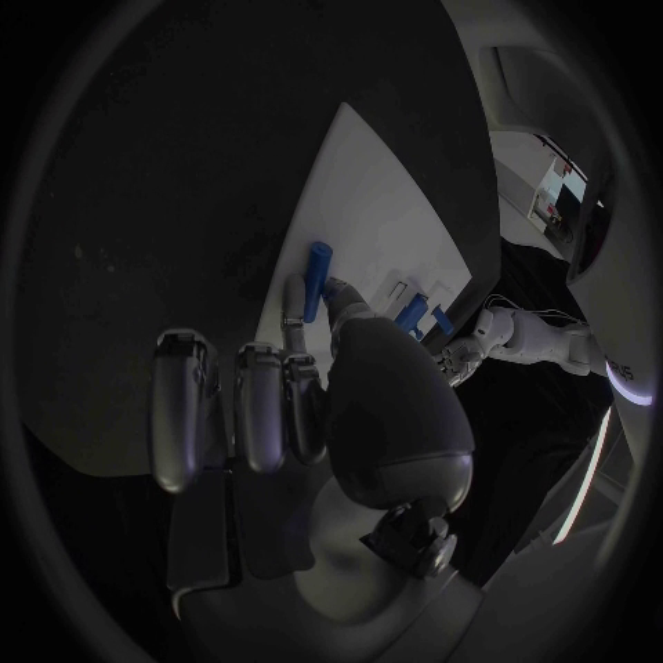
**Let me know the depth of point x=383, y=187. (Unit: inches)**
Approximately 4.4 in.

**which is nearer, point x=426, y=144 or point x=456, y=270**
Point x=426, y=144.

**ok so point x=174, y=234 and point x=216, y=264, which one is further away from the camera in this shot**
Point x=216, y=264.

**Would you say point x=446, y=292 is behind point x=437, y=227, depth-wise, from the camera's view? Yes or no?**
Yes.

